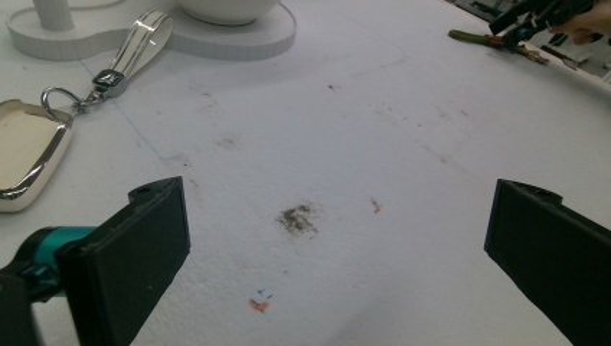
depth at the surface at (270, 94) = 0.262 m
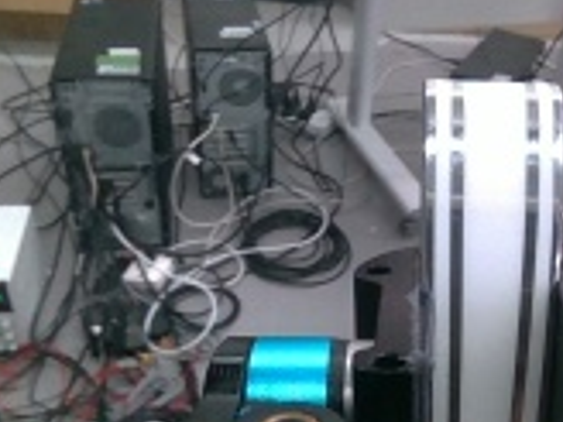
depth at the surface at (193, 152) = 1.486 m
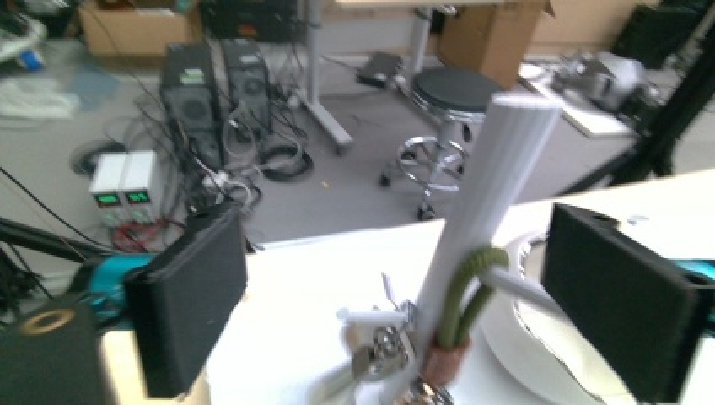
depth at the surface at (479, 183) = 0.125 m
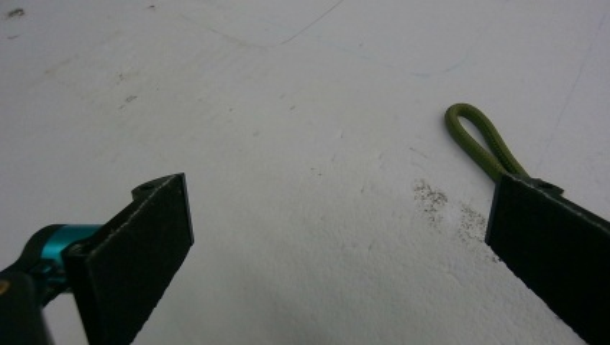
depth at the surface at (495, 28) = 0.255 m
